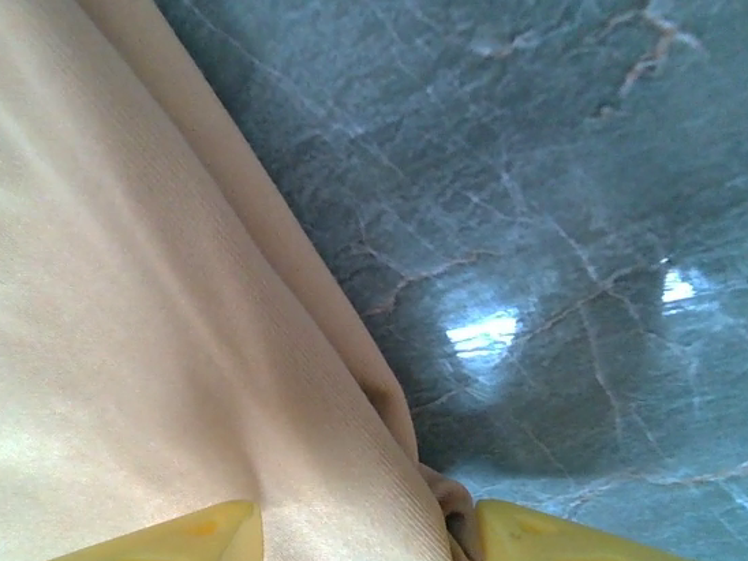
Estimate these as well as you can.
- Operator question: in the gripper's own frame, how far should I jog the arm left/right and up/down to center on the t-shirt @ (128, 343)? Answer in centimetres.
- 4.3 centimetres to the left, 2.8 centimetres up
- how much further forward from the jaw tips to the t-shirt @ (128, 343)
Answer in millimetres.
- ~15 millimetres
